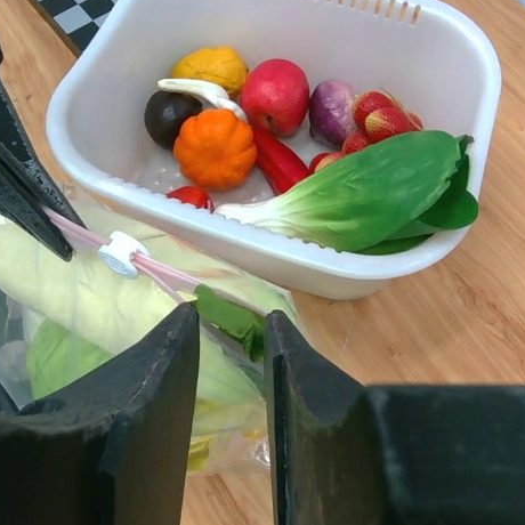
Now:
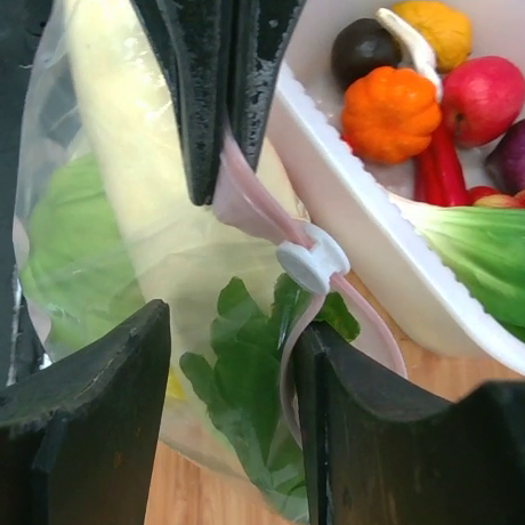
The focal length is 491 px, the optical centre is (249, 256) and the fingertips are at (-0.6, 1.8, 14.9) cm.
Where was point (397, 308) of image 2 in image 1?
[309, 286]
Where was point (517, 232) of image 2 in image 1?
[336, 180]
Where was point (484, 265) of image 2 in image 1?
[329, 217]
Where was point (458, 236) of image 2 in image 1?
[302, 208]
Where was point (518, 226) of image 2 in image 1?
[335, 176]
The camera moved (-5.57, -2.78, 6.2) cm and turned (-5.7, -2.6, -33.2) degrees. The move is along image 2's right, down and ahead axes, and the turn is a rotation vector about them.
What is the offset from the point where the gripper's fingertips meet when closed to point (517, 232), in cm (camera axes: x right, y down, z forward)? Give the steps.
Same point in image 1: (336, 180)
Lens distortion: small
Without the rotation = (336, 180) rotated by (5.7, 2.6, 33.2) degrees = (402, 199)
Disparity in x = 402 - 517 = -115 px
Pixels from centre = 402 - 249 = 153 px
Depth = (focal length * move right - pixels from centre * move ahead) / disparity = (491 * (-5.57) - 153 * 6.2) / (-115) = (-2734.87 - 948.6) / (-115) = -3683.47 / (-115) = 32.0 cm
Right of the camera = (x - centre x) * depth / focal length = (517 - 249) * 32.0 / 491 = 17.5 cm
Down from the camera = (y - centre y) * depth / focal length = (232 - 256) * 32.0 / 491 = -1.6 cm
Offset = (right, down, depth) - fingertips = (17.5, -1.6, 32.0) - (-0.6, 1.8, 14.9) = (18.1, -3.4, 17.1) cm
Is that point where the fingertips would close? no
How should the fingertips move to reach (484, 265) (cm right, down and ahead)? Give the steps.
Same point in image 1: (329, 217)
Lens distortion: small
Without the rotation = (329, 217) rotated by (5.7, 2.6, 33.2) degrees = (374, 227)
Disparity in x = 374 - 484 = -110 px
Pixels from centre = 374 - 249 = 125 px
Depth = (focal length * move right - pixels from centre * move ahead) / disparity = (491 * (-5.57) - 125 * 6.2) / (-110) = (-2734.87 - 775) / (-110) = -3509.87 / (-110) = 31.9 cm
Right of the camera = (x - centre x) * depth / focal length = (484 - 249) * 31.9 / 491 = 15.3 cm
Down from the camera = (y - centre y) * depth / focal length = (265 - 256) * 31.9 / 491 = 0.6 cm
Offset = (right, down, depth) - fingertips = (15.3, 0.6, 31.9) - (-0.6, 1.8, 14.9) = (15.9, -1.2, 17.0) cm
Is that point where the fingertips would close? no
